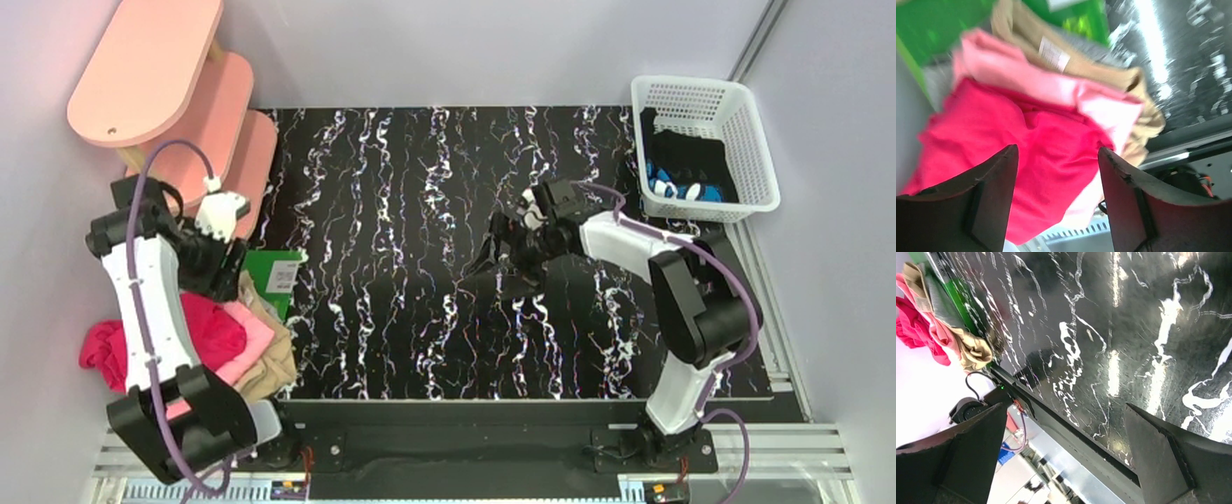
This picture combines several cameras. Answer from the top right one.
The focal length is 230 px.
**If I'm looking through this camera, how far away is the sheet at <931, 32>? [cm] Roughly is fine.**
The depth is 26 cm.

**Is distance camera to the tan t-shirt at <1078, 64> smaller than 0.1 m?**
No

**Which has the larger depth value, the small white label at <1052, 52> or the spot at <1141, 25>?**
Looks like the spot at <1141, 25>.

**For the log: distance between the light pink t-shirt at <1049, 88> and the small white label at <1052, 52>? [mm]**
Close to 33 mm.

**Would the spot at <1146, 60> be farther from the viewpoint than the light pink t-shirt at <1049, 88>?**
Yes

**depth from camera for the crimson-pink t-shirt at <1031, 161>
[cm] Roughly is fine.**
24 cm or so.

